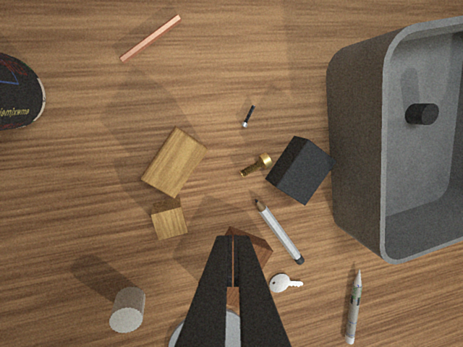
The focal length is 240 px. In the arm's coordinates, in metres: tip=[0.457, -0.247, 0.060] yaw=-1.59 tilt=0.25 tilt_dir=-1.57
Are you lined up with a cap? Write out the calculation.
Cap: pixel (127, 310)
Where the gripper would land: (205, 179)
Gap right in the picture ≈ -0.080 m
Gap up in the picture ≈ -0.114 m
Picture right, in the arm's axes = (cos(yaw), sin(yaw)) = (cos(-1.59), sin(-1.59)) = (-0.019, -1.000)
Picture up, in the arm's axes = (-sin(yaw), cos(yaw)) = (1.000, -0.019)
Move = gap right * picture right + gap up * picture up = -0.080 * (-0.019, -1.000) + (-0.114) * (1.000, -0.019) = (-0.112, 0.082) m
Goal = tip + move = (0.457, -0.247) + (-0.112, 0.082) = (0.345, -0.165) m
Length of the move = sqrt((-0.112)^2 + 0.082^2) = 0.139 m
Lined up (within 0.02 m)? 0.139 >= 0.02, so no
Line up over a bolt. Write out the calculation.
Bolt: pixel (257, 164)
Where the gripper would land: (205, 179)
Gap right in the picture ≈ 0.051 m
Gap up in the picture ≈ 0.015 m
Picture right, in the arm's axes = (cos(yaw), sin(yaw)) = (cos(-1.59), sin(-1.59)) = (-0.019, -1.000)
Picture up, in the arm's axes = (-sin(yaw), cos(yaw)) = (1.000, -0.019)
Move = gap right * picture right + gap up * picture up = 0.051 * (-0.019, -1.000) + 0.015 * (1.000, -0.019) = (0.014, -0.051) m
Goal = tip + move = (0.457, -0.247) + (0.014, -0.051) = (0.471, -0.298) m
Length of the move = sqrt(0.014^2 + (-0.051)^2) = 0.053 m
Lined up before the move (within 0.02 m)? 0.053 >= 0.02, so no
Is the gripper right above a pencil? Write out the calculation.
Pencil: pixel (279, 233)
Where the gripper would land: (205, 179)
Gap right in the picture ≈ 0.079 m
Gap up in the picture ≈ -0.064 m
Picture right, in the arm's axes = (cos(yaw), sin(yaw)) = (cos(-1.59), sin(-1.59)) = (-0.019, -1.000)
Picture up, in the arm's axes = (-sin(yaw), cos(yaw)) = (1.000, -0.019)
Move = gap right * picture right + gap up * picture up = 0.079 * (-0.019, -1.000) + (-0.064) * (1.000, -0.019) = (-0.066, -0.078) m
Goal = tip + move = (0.457, -0.247) + (-0.066, -0.078) = (0.391, -0.325) m
Length of the move = sqrt((-0.066)^2 + (-0.078)^2) = 0.102 m
Lined up (within 0.02 m)? 0.102 >= 0.02, so no
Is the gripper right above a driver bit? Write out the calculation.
Driver bit: pixel (150, 38)
Where the gripper would land: (205, 179)
Gap right in the picture ≈ -0.039 m
Gap up in the picture ≈ 0.121 m
Picture right, in the arm's axes = (cos(yaw), sin(yaw)) = (cos(-1.59), sin(-1.59)) = (-0.019, -1.000)
Picture up, in the arm's axes = (-sin(yaw), cos(yaw)) = (1.000, -0.019)
Move = gap right * picture right + gap up * picture up = -0.039 * (-0.019, -1.000) + 0.121 * (1.000, -0.019) = (0.122, 0.037) m
Goal = tip + move = (0.457, -0.247) + (0.122, 0.037) = (0.579, -0.210) m
Length of the move = sqrt(0.122^2 + 0.037^2) = 0.127 m
Lined up (within 0.02 m)? 0.127 >= 0.02, so no
